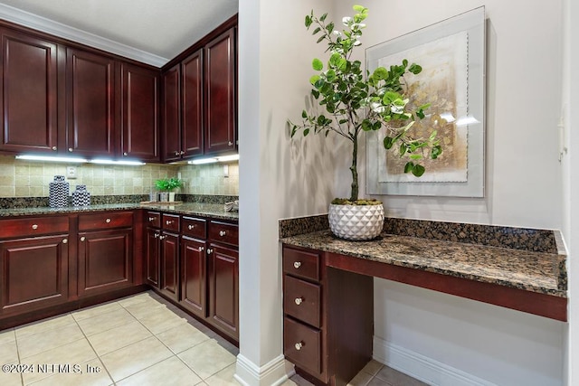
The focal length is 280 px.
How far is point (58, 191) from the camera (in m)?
2.699
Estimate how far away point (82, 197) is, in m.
2.824
